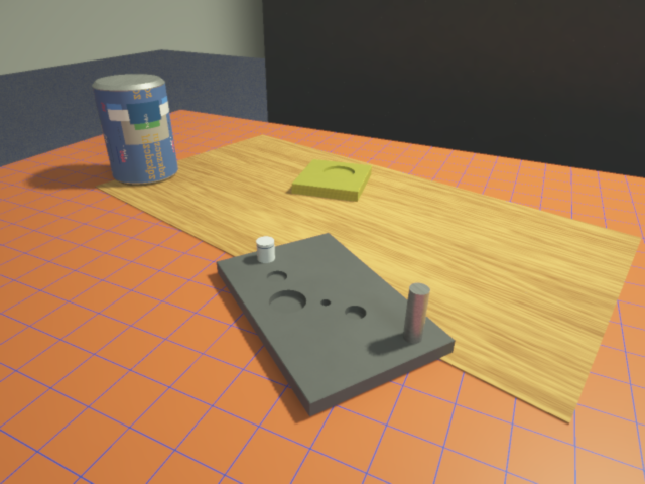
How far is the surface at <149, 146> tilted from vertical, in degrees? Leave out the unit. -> 0
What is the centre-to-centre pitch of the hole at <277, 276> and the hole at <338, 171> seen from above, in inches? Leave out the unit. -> 9
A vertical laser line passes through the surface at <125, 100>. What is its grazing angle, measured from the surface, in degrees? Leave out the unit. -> 0
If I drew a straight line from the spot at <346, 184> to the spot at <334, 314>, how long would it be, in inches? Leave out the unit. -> 9
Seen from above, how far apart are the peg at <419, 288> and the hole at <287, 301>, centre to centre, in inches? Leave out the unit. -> 3
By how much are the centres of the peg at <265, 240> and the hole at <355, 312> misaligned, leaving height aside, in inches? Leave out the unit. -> 4
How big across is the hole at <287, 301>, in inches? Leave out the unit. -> 1
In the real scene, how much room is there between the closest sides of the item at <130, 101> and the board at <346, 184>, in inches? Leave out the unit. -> 6
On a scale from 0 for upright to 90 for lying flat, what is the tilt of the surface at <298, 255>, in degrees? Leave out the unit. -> 90
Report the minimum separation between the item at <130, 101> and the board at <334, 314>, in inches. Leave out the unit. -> 8
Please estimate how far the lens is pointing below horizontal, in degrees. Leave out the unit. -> 30
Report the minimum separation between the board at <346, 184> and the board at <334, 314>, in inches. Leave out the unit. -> 4
